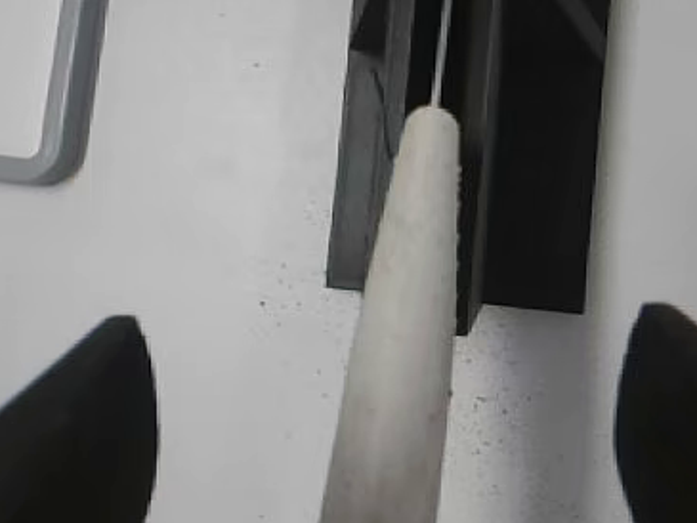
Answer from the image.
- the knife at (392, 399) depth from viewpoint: 5.7 in
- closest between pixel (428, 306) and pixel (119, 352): pixel (119, 352)
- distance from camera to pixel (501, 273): 11.1 in
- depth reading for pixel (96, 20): 12.0 in
